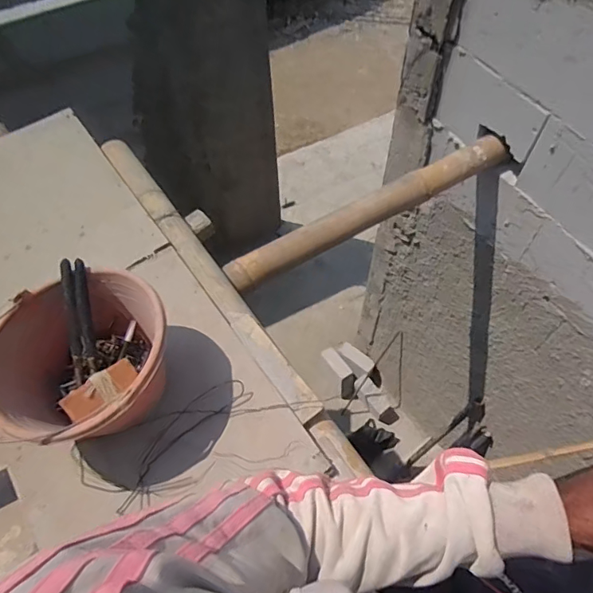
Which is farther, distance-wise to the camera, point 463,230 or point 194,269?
point 463,230

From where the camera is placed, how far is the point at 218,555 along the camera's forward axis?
276mm

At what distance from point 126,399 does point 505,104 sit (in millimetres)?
1030

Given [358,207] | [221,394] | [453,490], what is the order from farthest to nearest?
[358,207]
[221,394]
[453,490]

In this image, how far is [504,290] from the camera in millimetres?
1353

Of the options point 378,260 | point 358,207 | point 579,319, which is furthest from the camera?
point 378,260

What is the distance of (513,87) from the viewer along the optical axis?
102.2cm

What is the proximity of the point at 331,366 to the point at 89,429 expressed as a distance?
195.2cm

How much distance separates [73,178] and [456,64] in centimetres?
92.1

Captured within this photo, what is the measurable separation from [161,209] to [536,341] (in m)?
1.062

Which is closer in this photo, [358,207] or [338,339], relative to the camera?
[358,207]

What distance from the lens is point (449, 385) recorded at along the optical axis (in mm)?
1907

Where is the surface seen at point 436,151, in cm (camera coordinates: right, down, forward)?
(39.7, -41.1, 135.0)

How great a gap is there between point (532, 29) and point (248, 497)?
1015mm

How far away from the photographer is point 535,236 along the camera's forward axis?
1157mm

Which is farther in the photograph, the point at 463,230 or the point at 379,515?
the point at 463,230

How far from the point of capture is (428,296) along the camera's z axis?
174.0cm

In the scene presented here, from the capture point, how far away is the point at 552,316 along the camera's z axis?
1.237m

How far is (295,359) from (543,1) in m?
2.069

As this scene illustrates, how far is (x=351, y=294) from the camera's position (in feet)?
9.405

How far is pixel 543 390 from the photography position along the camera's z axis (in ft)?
4.575

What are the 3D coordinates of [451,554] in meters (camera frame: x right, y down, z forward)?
(0.117, 0.194, 0.358)

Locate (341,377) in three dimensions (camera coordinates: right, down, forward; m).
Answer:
(0.237, 0.426, 2.502)
